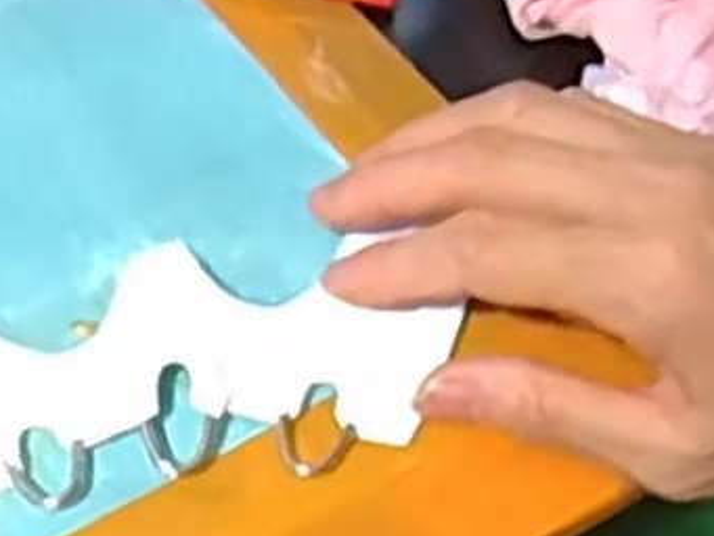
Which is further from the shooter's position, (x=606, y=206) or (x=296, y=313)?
(x=296, y=313)

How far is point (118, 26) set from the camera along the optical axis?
459 millimetres

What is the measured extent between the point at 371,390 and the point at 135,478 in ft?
0.199

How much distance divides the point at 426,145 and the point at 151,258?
7.9cm

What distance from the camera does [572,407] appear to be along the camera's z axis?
1.148 ft

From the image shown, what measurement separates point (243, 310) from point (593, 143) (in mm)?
97

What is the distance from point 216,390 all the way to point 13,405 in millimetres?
49

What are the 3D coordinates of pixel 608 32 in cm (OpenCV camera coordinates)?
(7.4, -6.9, 43.9)

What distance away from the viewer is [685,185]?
345 mm

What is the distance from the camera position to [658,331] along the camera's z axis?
337 millimetres

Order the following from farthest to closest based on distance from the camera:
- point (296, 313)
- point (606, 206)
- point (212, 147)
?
point (212, 147), point (296, 313), point (606, 206)

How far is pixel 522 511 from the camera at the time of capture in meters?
0.354

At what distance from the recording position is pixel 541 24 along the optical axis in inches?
17.97

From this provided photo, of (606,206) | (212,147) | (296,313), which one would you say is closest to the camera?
(606,206)

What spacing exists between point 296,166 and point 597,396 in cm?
11.7

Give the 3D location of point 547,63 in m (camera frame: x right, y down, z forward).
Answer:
(0.059, -0.063, 0.463)

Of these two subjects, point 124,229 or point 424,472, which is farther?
point 124,229

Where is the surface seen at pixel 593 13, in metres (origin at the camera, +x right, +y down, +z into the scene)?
(0.070, -0.075, 0.442)

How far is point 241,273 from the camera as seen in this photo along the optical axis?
39.7 cm

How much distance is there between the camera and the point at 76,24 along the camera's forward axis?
459 millimetres

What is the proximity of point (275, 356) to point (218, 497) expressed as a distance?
0.039m

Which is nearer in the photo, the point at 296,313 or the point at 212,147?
the point at 296,313

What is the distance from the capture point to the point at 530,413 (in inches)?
13.83
